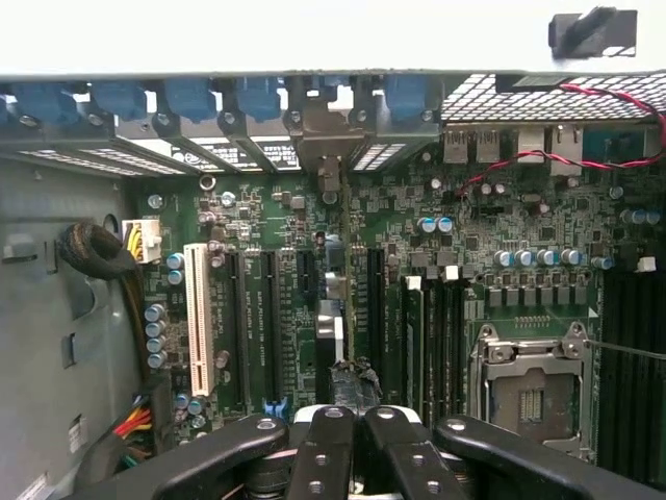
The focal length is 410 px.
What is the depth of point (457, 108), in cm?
17.8
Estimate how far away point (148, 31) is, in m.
0.083
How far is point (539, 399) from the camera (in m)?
0.250
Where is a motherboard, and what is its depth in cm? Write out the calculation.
Pixel: (461, 299)
Opposite edges: (145, 285), (604, 306)
Size in pixels = √((604 − 145)² + (306 − 285)²) = 459 px
Real size ≈ 27.5 cm
Distance = focal length × real size ÷ size in pixels = 410 × 27.5 ÷ 459 = 24.6 cm
